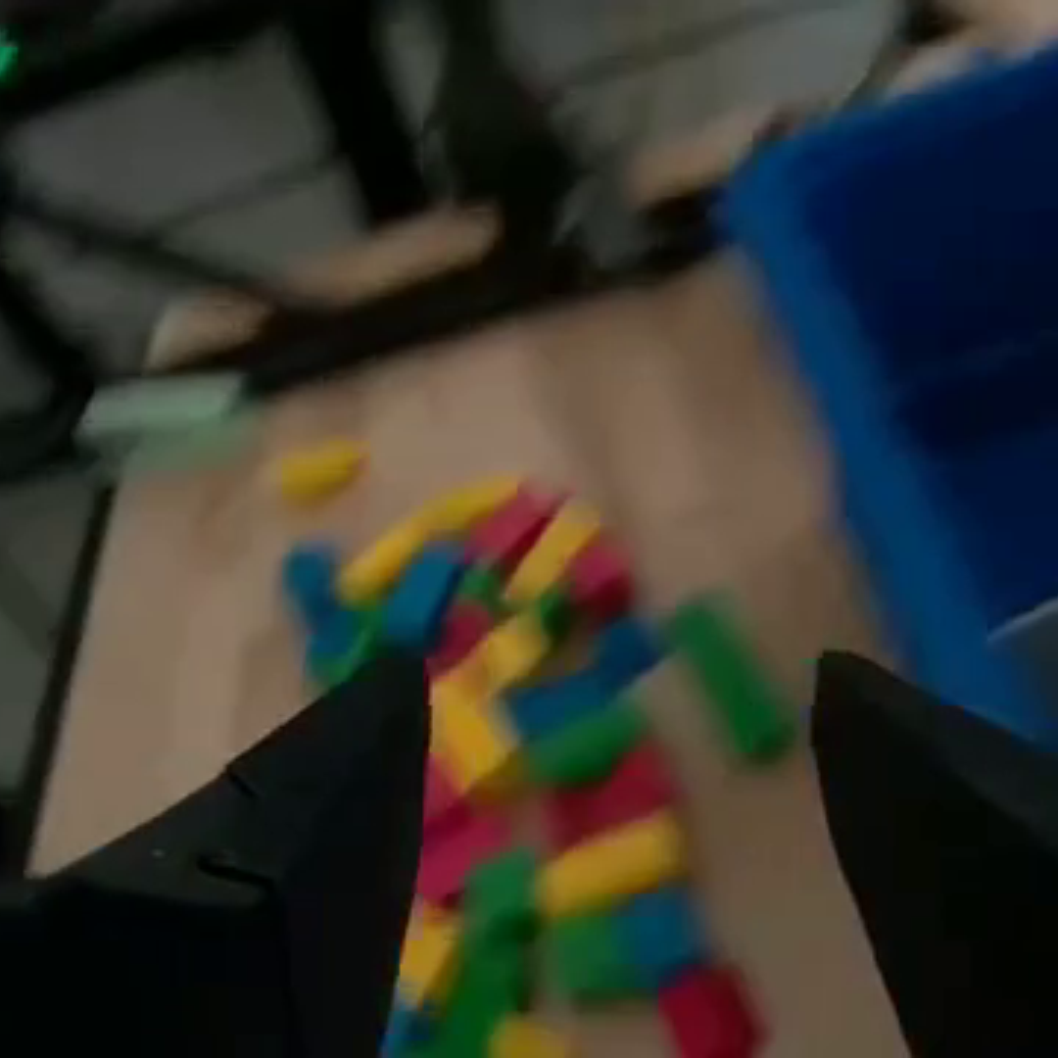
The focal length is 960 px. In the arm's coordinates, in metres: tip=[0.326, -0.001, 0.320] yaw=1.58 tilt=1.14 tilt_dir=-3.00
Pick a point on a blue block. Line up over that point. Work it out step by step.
Blue block: at (656, 924)
Spot straight below the gripper: below the picture
Error right in the picture ≈ -0.040 m
Error up in the picture ≈ 0.084 m
Picture right, in the arm's axes = (cos(yaw), sin(yaw)) = (cos(1.58), sin(1.58)) = (-0.009, 1.000)
Picture up, in the arm's axes = (-sin(yaw), cos(yaw)) = (-1.000, -0.009)
Move = error right × picture right + error up × picture up = -0.040 × (-0.009, 1.000) + 0.084 × (-1.000, -0.009) = (-0.084, -0.041) m
New position = tip + move = (0.326, -0.001) + (-0.084, -0.041) = (0.242, -0.042) m
Length of the move = √((-0.084)² + (-0.041)²) = 0.093 m
Lined up before moving (within 0.02 m)? 0.093 ≥ 0.02, so no
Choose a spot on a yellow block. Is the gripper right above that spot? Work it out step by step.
Yellow block: at (630, 856)
Spot straight below the gripper: below the picture
Error right in the picture ≈ -0.048 m
Error up in the picture ≈ 0.113 m
Picture right, in the arm's axes = (cos(yaw), sin(yaw)) = (cos(1.58), sin(1.58)) = (-0.009, 1.000)
Picture up, in the arm's axes = (-sin(yaw), cos(yaw)) = (-1.000, -0.009)
Move = error right × picture right + error up × picture up = -0.048 × (-0.009, 1.000) + 0.113 × (-1.000, -0.009) = (-0.113, -0.049) m
New position = tip + move = (0.326, -0.001) + (-0.113, -0.049) = (0.213, -0.050) m
Length of the move = √((-0.113)² + (-0.049)²) = 0.123 m
Lined up (within 0.02 m)? 0.123 ≥ 0.02, so no
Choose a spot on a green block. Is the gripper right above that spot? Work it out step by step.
Green block: at (703, 633)
Spot straight below the gripper: below the picture
Error right in the picture ≈ -0.005 m
Error up in the picture ≈ 0.230 m
Picture right, in the arm's axes = (cos(yaw), sin(yaw)) = (cos(1.58), sin(1.58)) = (-0.009, 1.000)
Picture up, in the arm's axes = (-sin(yaw), cos(yaw)) = (-1.000, -0.009)
Move = error right × picture right + error up × picture up = -0.005 × (-0.009, 1.000) + 0.230 × (-1.000, -0.009) = (-0.230, -0.007) m
New position = tip + move = (0.326, -0.001) + (-0.230, -0.007) = (0.096, -0.008) m
Length of the move = √((-0.230)² + (-0.007)²) = 0.230 m
Lined up (within 0.02 m)? 0.230 ≥ 0.02, so no
